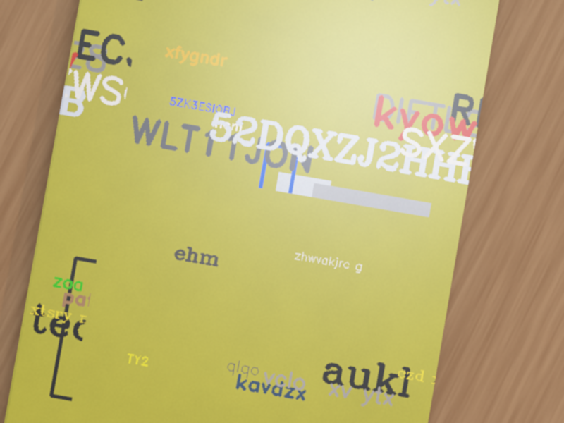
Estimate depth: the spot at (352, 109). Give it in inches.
Approximately 18.4in.
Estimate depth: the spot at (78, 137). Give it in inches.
Approximately 18.4in.
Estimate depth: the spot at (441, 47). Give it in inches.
Approximately 18.4in.
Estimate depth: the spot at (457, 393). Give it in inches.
Approximately 19.1in.
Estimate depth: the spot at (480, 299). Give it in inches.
Approximately 19.1in.
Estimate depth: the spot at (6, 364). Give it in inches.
Approximately 19.1in.
